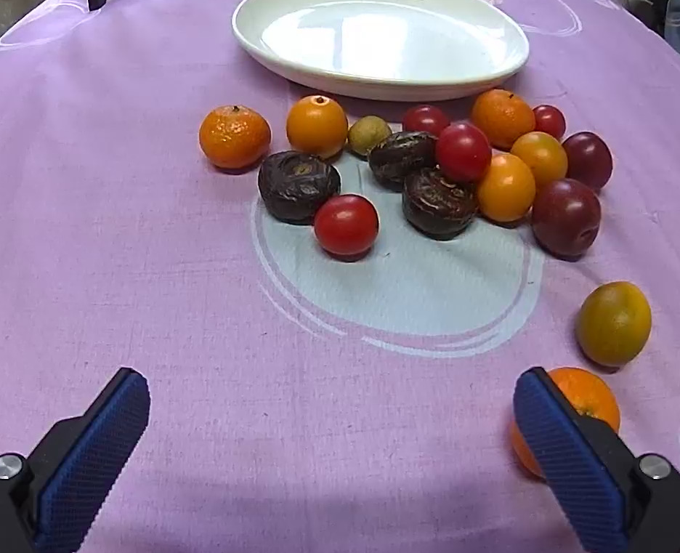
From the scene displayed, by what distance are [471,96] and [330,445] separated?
0.889 ft

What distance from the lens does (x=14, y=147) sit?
0.899 ft

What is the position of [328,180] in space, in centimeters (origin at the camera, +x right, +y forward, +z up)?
(-0.6, 23.0, 5.0)

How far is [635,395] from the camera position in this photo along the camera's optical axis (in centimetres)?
17.7

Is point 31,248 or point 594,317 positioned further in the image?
point 31,248

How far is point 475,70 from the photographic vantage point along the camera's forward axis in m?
0.332

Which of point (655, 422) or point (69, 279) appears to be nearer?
point (655, 422)

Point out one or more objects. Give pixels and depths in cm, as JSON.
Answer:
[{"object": "empty white plate", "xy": [381, 36], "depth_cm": 36.2}, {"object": "orange mandarin", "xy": [592, 403], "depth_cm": 14.2}, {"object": "yellow-green fruit", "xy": [614, 323], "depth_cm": 17.1}, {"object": "purple cloth", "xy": [120, 207], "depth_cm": 24.1}]

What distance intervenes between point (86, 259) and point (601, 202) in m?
0.315

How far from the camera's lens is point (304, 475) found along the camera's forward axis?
6.38 inches

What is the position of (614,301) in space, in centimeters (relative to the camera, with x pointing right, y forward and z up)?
(12.4, 17.5, -1.3)

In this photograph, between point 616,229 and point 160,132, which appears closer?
point 616,229

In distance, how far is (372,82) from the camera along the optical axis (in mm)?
262

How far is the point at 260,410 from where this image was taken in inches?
6.98

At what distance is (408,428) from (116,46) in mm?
428

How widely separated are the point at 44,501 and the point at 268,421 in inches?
4.69

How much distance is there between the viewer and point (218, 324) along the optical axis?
0.200 metres

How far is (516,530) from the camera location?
147mm
